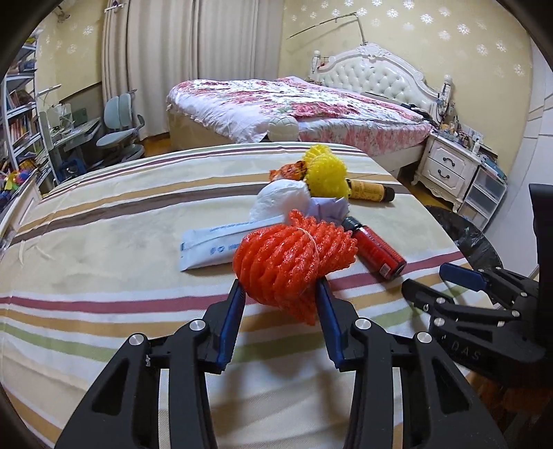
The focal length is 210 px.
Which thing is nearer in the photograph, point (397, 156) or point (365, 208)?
point (365, 208)

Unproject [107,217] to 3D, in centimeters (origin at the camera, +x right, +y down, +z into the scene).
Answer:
(-22.5, -2.0, 20.9)

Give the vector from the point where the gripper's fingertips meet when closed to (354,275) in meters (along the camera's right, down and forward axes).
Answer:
(0.064, 0.002, 0.040)

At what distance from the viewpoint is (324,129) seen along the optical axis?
69.2 centimetres

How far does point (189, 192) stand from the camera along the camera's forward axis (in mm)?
251

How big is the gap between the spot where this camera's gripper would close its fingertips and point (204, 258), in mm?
72

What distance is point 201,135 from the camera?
1.002 meters

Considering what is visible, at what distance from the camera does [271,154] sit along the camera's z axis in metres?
0.350

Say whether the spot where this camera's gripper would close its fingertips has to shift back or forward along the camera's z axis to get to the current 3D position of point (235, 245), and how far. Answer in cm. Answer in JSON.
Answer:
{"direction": "forward", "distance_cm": 3.5}

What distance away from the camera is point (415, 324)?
13.5cm

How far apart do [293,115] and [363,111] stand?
1.760 feet

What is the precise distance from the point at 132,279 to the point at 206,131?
0.894 metres

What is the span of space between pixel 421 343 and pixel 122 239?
0.259 meters

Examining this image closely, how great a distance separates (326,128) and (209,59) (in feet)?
8.199

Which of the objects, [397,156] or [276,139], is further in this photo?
[397,156]

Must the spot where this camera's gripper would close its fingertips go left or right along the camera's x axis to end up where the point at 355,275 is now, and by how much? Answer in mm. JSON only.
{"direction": "right", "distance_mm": 65}

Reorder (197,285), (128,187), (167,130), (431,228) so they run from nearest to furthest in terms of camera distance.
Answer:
(197,285)
(431,228)
(128,187)
(167,130)

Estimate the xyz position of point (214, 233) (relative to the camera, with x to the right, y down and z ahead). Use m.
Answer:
(-0.056, 0.002, 0.177)

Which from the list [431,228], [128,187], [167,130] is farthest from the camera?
[167,130]

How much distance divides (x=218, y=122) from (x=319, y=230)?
0.745 m

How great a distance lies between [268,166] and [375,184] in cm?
15.9

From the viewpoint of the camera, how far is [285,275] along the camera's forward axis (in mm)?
102

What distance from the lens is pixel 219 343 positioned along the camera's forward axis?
7.2 cm

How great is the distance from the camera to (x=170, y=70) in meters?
1.774

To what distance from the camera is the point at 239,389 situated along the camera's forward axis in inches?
3.97

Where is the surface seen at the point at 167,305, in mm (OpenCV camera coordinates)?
(-86, 56, 138)

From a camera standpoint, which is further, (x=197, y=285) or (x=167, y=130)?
(x=167, y=130)
